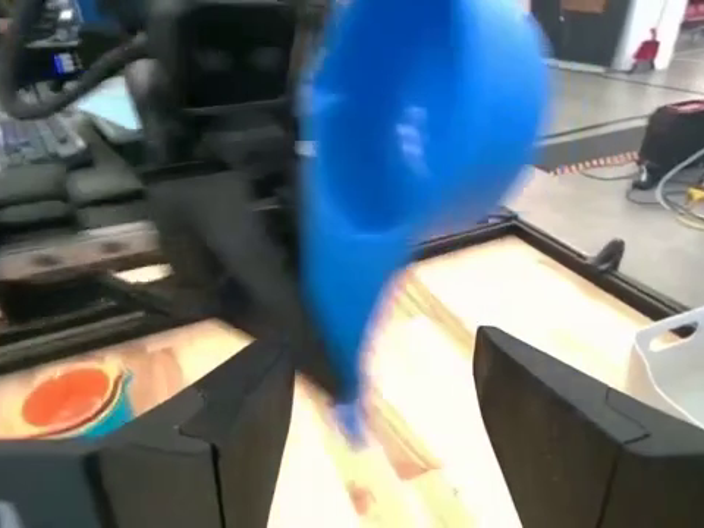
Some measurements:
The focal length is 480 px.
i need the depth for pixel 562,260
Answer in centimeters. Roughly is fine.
66 centimeters or so.
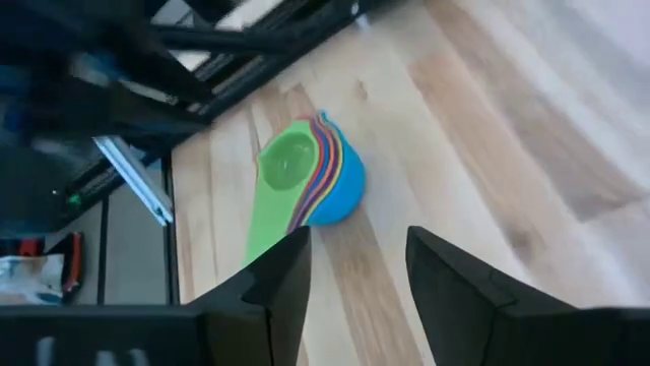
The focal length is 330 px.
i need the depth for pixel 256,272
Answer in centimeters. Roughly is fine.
7 centimeters or so.
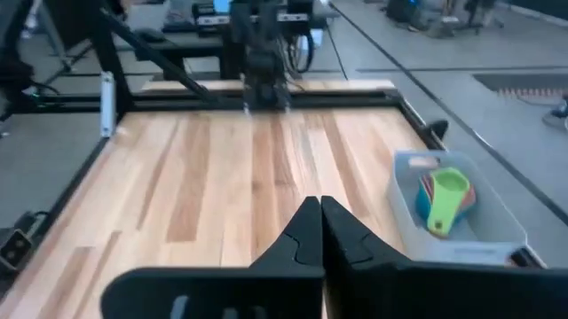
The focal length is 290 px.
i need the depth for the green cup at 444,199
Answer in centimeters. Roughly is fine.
43 centimeters or so.
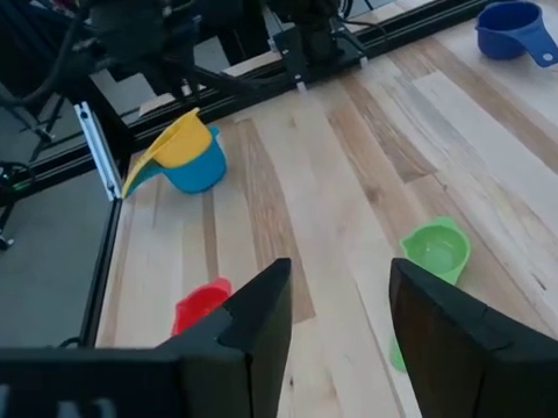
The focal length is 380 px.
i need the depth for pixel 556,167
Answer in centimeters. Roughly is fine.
35 centimeters or so.
